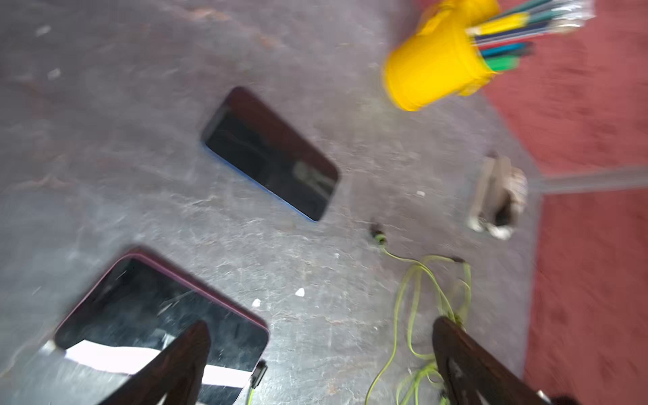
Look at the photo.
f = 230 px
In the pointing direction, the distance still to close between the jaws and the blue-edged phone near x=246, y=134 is 6.5in.
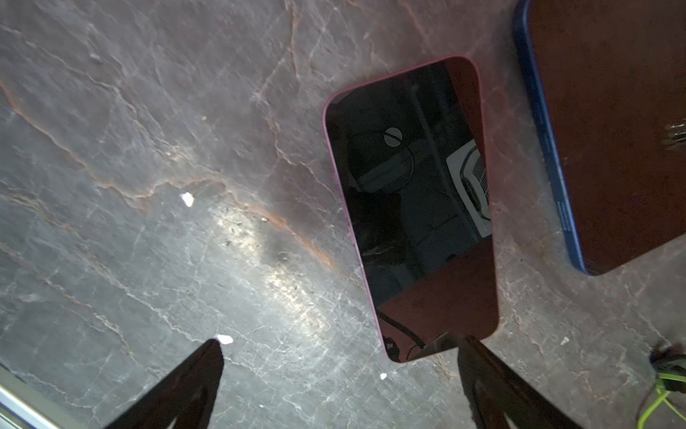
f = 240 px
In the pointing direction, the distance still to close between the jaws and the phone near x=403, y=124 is 2.1in.
